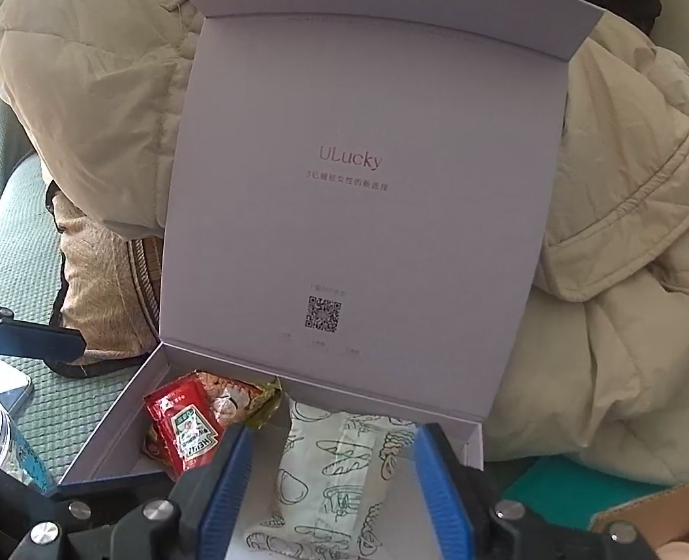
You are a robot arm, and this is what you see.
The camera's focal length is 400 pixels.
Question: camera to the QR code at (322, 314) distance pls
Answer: The depth is 22.9 cm.

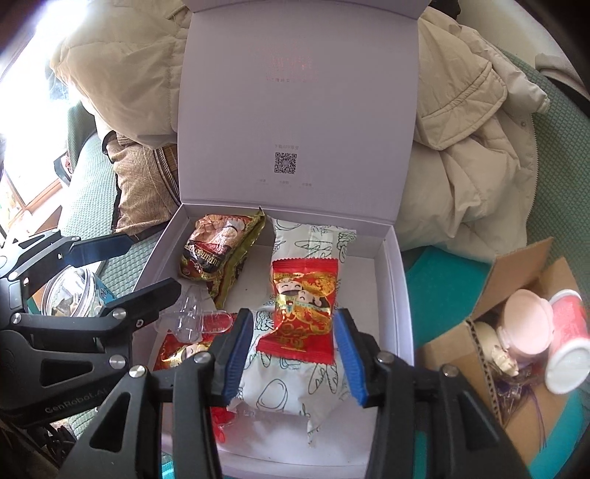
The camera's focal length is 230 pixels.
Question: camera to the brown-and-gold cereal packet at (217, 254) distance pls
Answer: The depth is 18.6 cm.

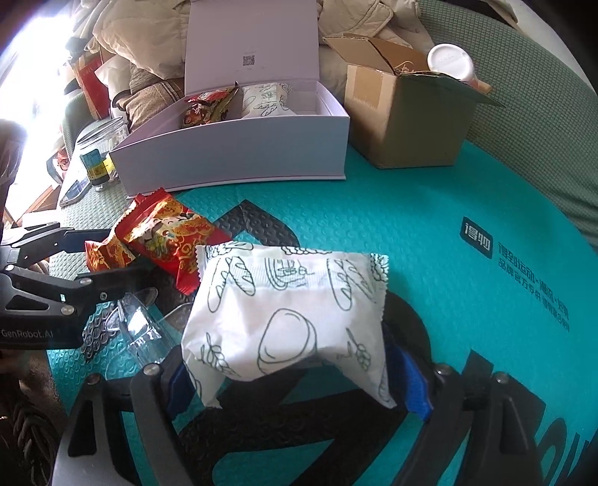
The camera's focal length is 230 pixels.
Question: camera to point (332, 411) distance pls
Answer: The depth is 9.3 cm.

